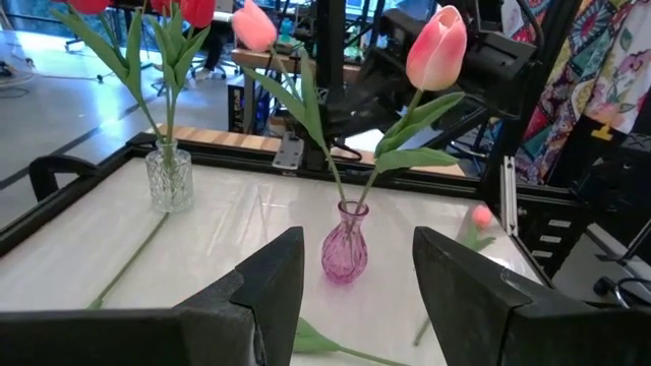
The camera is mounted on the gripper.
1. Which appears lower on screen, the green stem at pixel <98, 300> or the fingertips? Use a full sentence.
The green stem at pixel <98, 300> is lower in the picture.
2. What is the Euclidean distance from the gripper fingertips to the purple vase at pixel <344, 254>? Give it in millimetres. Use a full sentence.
The gap from the gripper tips to the purple vase at pixel <344, 254> is around 297 millimeters.
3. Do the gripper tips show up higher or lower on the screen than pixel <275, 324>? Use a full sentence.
In the picture, the gripper tips appear higher than pixel <275, 324>.
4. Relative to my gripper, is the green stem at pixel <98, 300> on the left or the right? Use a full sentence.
Horizontally, the green stem at pixel <98, 300> is offset from the gripper to the left.
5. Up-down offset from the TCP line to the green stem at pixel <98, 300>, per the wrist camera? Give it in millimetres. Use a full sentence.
In the end effector frame, the vertical misalignment between the approach axis and the green stem at pixel <98, 300> is 184 millimeters down.
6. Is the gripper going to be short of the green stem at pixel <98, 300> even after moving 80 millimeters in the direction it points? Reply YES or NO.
YES.
